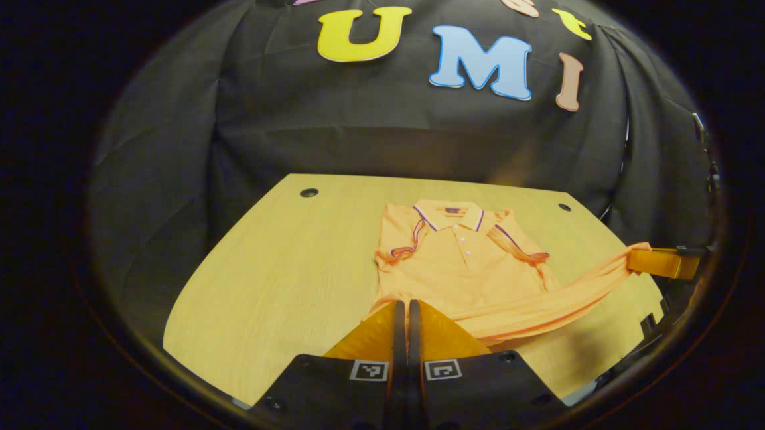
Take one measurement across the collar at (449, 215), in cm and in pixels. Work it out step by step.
True span: about 16.6 cm
Edge pixels: (420, 214), (483, 217)
Span in pixels = sqrt((483 - 420)^2 + (217 - 214)^2) = 63 px
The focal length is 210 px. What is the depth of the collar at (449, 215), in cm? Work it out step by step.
Distance = focal length * true span / span in pixels = 210 * 16.6 / 63 = 55.3 cm
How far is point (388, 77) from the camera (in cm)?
58.3
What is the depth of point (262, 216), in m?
0.480
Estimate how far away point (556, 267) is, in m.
0.374
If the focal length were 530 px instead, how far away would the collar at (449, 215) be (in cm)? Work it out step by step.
Distance = focal length * true span / span in pixels = 530 * 16.6 / 63 = 139.7 cm
